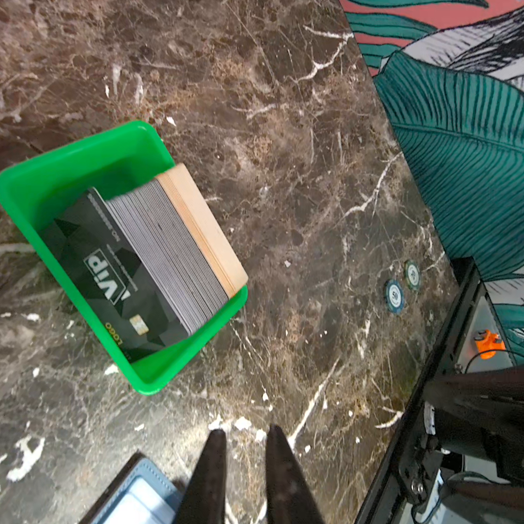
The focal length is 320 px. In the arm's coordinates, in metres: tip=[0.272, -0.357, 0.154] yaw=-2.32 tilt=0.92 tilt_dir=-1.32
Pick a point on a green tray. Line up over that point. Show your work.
Green tray: at (115, 159)
Going straight down, the gripper lands at: (114, 398)
Gap right in the image: about -0.019 m
Gap up in the image: about 0.139 m
Image right, in the arm's axes = (cos(yaw), sin(yaw)) = (cos(-2.32), sin(-2.32)) = (-0.681, -0.732)
Image up, in the arm's axes = (-sin(yaw), cos(yaw)) = (0.732, -0.681)
Move = gap right * image right + gap up * image up = -0.019 * (-0.681, -0.732) + 0.139 * (0.732, -0.681) = (0.115, -0.081) m
New position = tip + move = (0.272, -0.357) + (0.115, -0.081) = (0.387, -0.438) m
Distance to move = sqrt(0.115^2 + (-0.081)^2) = 0.141 m
Lined up before moving (within 0.02 m)? 0.141 >= 0.02, so no
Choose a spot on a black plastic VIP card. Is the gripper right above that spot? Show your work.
Black plastic VIP card: at (84, 237)
Going straight down, the gripper lands at: (114, 398)
Gap right in the image: about -0.032 m
Gap up in the image: about 0.085 m
Image right, in the arm's axes = (cos(yaw), sin(yaw)) = (cos(-2.32), sin(-2.32)) = (-0.681, -0.732)
Image up, in the arm's axes = (-sin(yaw), cos(yaw)) = (0.732, -0.681)
Move = gap right * image right + gap up * image up = -0.032 * (-0.681, -0.732) + 0.085 * (0.732, -0.681) = (0.084, -0.034) m
New position = tip + move = (0.272, -0.357) + (0.084, -0.034) = (0.356, -0.391) m
Distance to move = sqrt(0.084^2 + (-0.034)^2) = 0.091 m
Lined up (within 0.02 m)? 0.091 >= 0.02, so no
